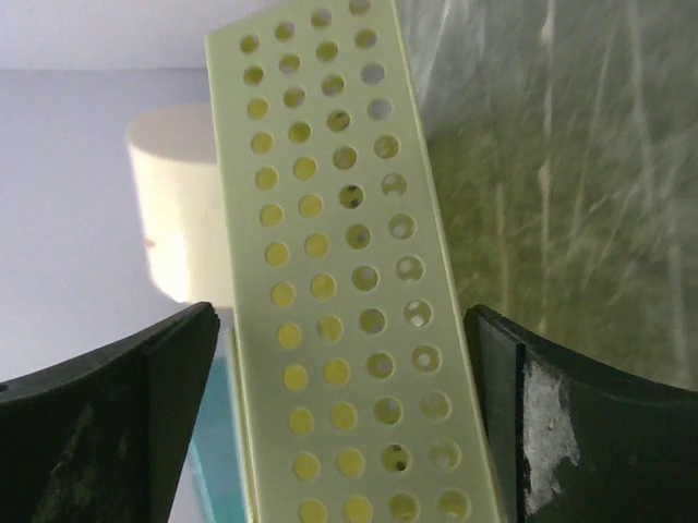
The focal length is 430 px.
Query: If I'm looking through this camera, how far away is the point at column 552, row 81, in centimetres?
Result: It's about 20.9 cm away.
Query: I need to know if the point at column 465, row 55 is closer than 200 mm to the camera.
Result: no
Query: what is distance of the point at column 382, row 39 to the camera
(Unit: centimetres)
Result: About 14.2 cm.
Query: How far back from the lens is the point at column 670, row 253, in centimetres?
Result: I'd say 16.4 cm.
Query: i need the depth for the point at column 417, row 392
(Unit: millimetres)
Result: Approximately 125 mm.
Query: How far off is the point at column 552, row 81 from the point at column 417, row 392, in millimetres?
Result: It's about 170 mm.
